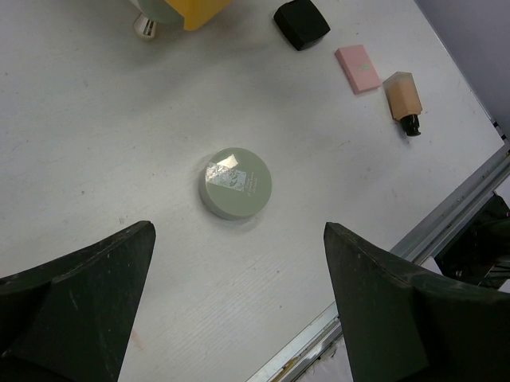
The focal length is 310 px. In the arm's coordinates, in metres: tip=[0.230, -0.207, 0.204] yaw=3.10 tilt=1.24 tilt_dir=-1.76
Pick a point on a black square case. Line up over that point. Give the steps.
Black square case: pixel (301, 21)
Going straight down, the gripper lands at: (173, 265)
Offset right in the image ~ 0.145 m
Offset up in the image ~ 0.336 m
Image right, in the arm's axes = (cos(yaw), sin(yaw)) = (cos(3.10), sin(3.10)) = (-0.999, 0.042)
Image up, in the arm's axes = (-sin(yaw), cos(yaw)) = (-0.042, -0.999)
Move = offset right * image right + offset up * image up = 0.145 * (-0.999, 0.042) + 0.336 * (-0.042, -0.999) = (-0.159, -0.330) m
New position = tip + move = (0.230, -0.207) + (-0.159, -0.330) = (0.071, -0.537) m
Length of the move = sqrt((-0.159)**2 + (-0.330)**2) = 0.366 m
Already lined up (within 0.02 m)? 0.366 >= 0.02, so no
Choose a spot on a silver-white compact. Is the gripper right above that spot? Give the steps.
Silver-white compact: pixel (235, 183)
Going straight down, the gripper lands at: (173, 265)
Offset right in the image ~ 0.053 m
Offset up in the image ~ 0.083 m
Image right, in the arm's axes = (cos(yaw), sin(yaw)) = (cos(3.10), sin(3.10)) = (-0.999, 0.042)
Image up, in the arm's axes = (-sin(yaw), cos(yaw)) = (-0.042, -0.999)
Move = offset right * image right + offset up * image up = 0.053 * (-0.999, 0.042) + 0.083 * (-0.042, -0.999) = (-0.056, -0.081) m
New position = tip + move = (0.230, -0.207) + (-0.056, -0.081) = (0.174, -0.288) m
Length of the move = sqrt((-0.056)**2 + (-0.081)**2) = 0.098 m
Lined up (within 0.02 m)? 0.098 >= 0.02, so no
